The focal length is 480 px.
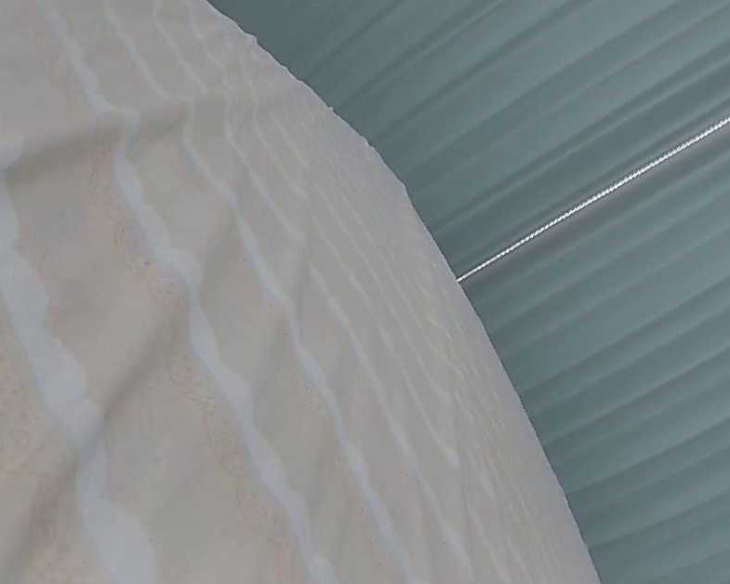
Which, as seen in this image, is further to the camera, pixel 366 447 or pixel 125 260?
pixel 366 447

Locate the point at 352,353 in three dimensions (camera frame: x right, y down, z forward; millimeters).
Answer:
(-8, 41, 321)

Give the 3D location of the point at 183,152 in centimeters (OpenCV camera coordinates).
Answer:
(-10.0, -8.3, 26.6)

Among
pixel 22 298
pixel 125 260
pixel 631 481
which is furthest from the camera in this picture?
pixel 631 481

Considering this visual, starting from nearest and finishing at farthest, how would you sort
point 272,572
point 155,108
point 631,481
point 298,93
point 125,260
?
point 272,572
point 125,260
point 155,108
point 298,93
point 631,481

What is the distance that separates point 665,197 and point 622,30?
548mm

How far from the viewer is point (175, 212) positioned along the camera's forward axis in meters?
0.22

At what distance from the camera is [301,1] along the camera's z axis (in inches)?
71.13

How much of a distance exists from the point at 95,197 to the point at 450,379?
0.45 meters

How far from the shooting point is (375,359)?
1.160 feet

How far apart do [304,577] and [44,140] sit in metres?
0.20

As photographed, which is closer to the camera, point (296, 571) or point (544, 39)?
point (296, 571)

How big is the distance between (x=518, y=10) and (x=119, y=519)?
1859 mm

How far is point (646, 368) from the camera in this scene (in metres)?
1.43

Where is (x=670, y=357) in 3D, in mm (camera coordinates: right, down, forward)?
(954, 161, 1410)

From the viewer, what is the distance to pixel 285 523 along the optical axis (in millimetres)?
165

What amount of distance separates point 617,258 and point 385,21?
1.11 metres

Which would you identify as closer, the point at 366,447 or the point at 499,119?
the point at 366,447

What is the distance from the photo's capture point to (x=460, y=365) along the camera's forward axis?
655mm

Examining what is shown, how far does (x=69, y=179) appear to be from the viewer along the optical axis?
16.4cm

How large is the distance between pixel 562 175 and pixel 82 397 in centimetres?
160.4

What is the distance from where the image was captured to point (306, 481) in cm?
19.2

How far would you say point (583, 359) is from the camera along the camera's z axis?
1.49 meters
